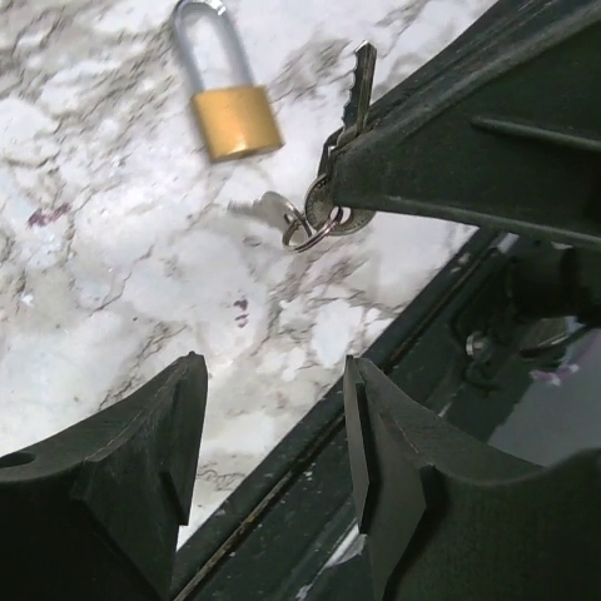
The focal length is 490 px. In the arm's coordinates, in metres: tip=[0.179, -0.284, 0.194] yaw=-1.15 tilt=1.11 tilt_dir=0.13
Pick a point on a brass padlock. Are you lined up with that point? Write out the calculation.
Brass padlock: pixel (236, 118)
Going straight down, the gripper lands at: (140, 376)
Error right in the picture ≈ 0.049 m
Error up in the picture ≈ 0.174 m
Picture right, in the arm's axes = (cos(yaw), sin(yaw)) = (cos(-1.15), sin(-1.15)) = (0.408, -0.913)
Picture up, in the arm's axes = (-sin(yaw), cos(yaw)) = (0.913, 0.408)
Move = error right * picture right + error up * picture up = 0.049 * (0.408, -0.913) + 0.174 * (0.913, 0.408) = (0.179, 0.026) m
Target = tip + move = (0.179, -0.284) + (0.179, 0.026) = (0.358, -0.258) m
Length of the move = sqrt(0.179^2 + 0.026^2) = 0.181 m
Lined up (within 0.02 m)? 0.181 >= 0.02, so no
